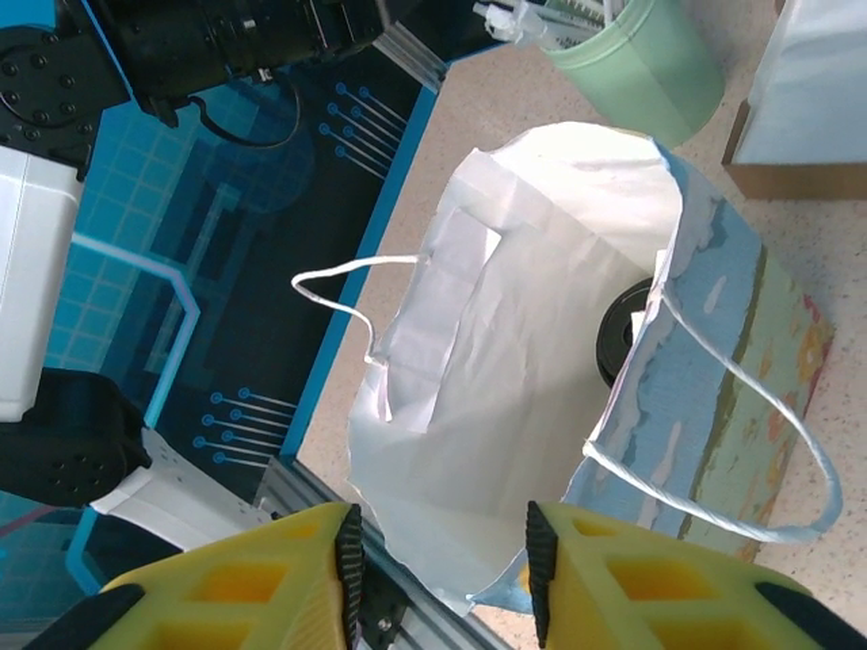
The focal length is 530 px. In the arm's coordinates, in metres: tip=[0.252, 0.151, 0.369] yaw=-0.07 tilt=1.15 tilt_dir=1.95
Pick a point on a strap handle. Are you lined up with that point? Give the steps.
Strap handle: at (787, 534)
Where the gripper would land, going straight down: (841, 588)
Gap right in the picture ≈ 0.024 m (measured in the arm's xy plane; from this camera angle, the point appears left of the landing spot)
Gap up in the picture ≈ 0.008 m
Picture right, in the arm's axes = (cos(yaw), sin(yaw)) = (cos(-0.07), sin(-0.07)) = (0.998, -0.070)
Picture up, in the arm's axes = (-sin(yaw), cos(yaw)) = (0.070, 0.998)
Move = gap right × picture right + gap up × picture up = 0.024 × (0.998, -0.070) + 0.008 × (0.070, 0.998) = (0.025, 0.006) m
Goal = tip + move = (0.252, 0.151) + (0.025, 0.006) = (0.277, 0.157) m
Distance to move = √(0.025² + 0.006²) = 0.026 m
Lined up (within 0.02 m)? 0.026 ≥ 0.02, so no
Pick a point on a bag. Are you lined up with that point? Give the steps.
Bag: at (482, 402)
Where the gripper would land, going straight down: (841, 588)
Gap right in the picture ≈ -0.140 m
Gap up in the picture ≈ 0.112 m
Picture right, in the arm's axes = (cos(yaw), sin(yaw)) = (cos(-0.07), sin(-0.07)) = (0.998, -0.070)
Picture up, in the arm's axes = (-sin(yaw), cos(yaw)) = (0.070, 0.998)
Move = gap right × picture right + gap up × picture up = -0.140 × (0.998, -0.070) + 0.112 × (0.070, 0.998) = (-0.132, 0.122) m
Goal = tip + move = (0.252, 0.151) + (-0.132, 0.122) = (0.120, 0.273) m
Distance to move = √((-0.132)² + 0.122²) = 0.180 m
Lined up (within 0.02 m)? 0.180 ≥ 0.02, so no
